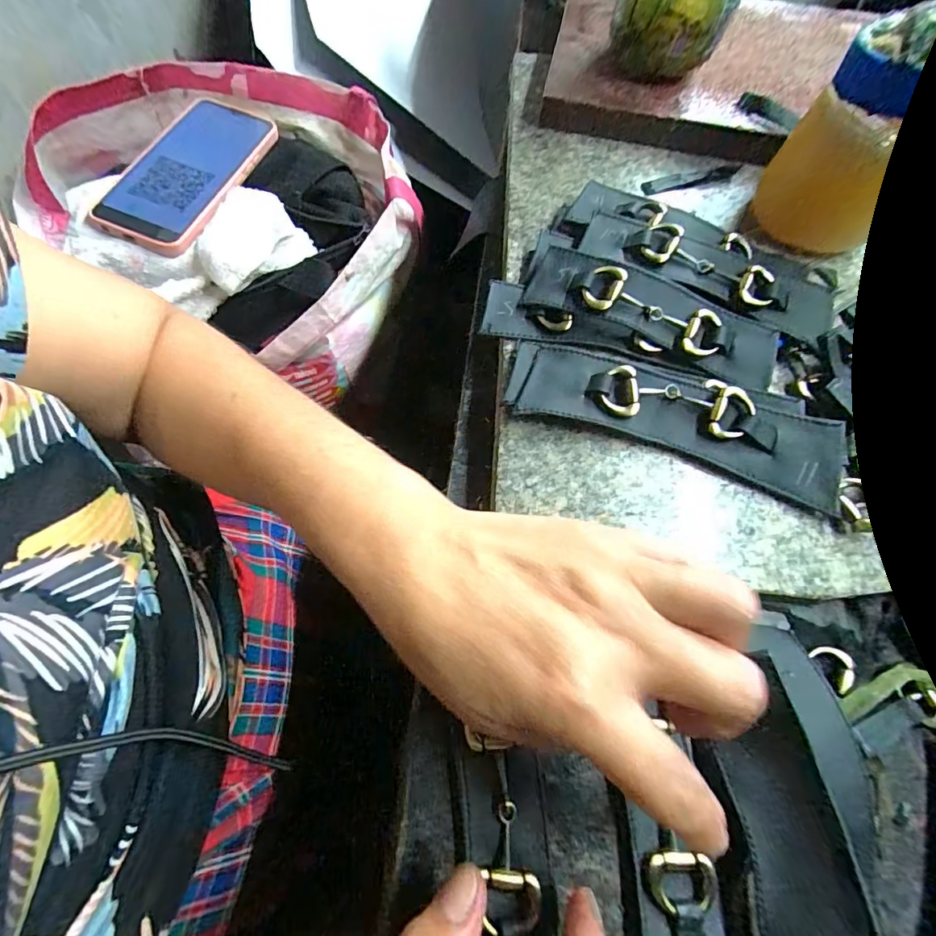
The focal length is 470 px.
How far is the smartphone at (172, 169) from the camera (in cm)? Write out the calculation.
Opposite edges: (244, 111), (129, 239)
Physical size across the line of sight ≈ 14.0 cm
Size in the image = √((244 - 129)² + (239 - 111)²) = 172 px
Distance from the camera = focal length · physical size / size in the image = 470 · 14.0 / 172 = 38.3 cm
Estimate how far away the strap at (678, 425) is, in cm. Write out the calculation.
Opposite edges: (514, 360), (846, 471)
Physical size across the line of sight ≈ 17.3 cm
Size in the image = √((846 - 514)² + (471 - 360)²) = 350 px
Distance from the camera = focal length · physical size / size in the image = 470 · 17.3 / 350 = 23.2 cm
